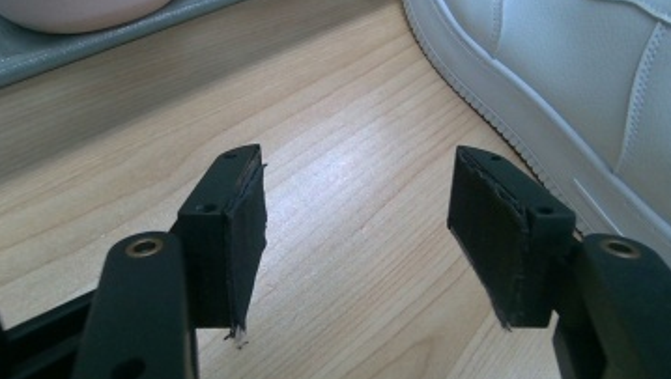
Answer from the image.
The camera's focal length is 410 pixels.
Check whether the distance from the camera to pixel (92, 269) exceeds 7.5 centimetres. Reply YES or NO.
YES

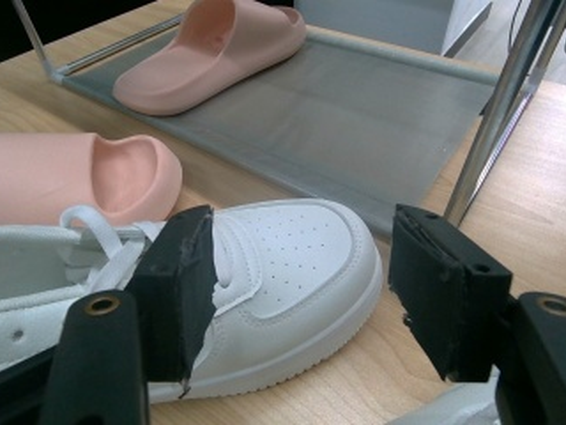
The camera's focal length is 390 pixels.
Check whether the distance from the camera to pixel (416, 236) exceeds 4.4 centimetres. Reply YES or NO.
YES

